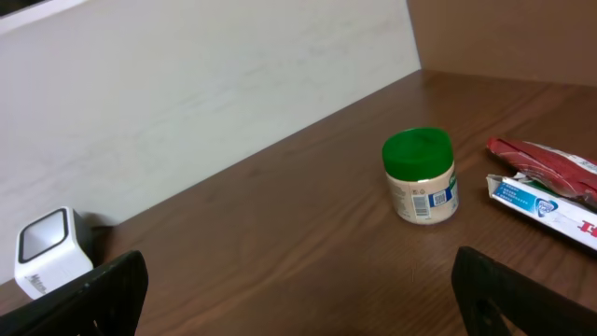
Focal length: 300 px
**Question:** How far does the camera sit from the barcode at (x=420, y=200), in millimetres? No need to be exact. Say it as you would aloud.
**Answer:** two hundred ninety-nine millimetres

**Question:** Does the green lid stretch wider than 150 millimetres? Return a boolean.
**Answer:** false

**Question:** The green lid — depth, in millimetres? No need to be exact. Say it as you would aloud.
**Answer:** two hundred eighty-eight millimetres

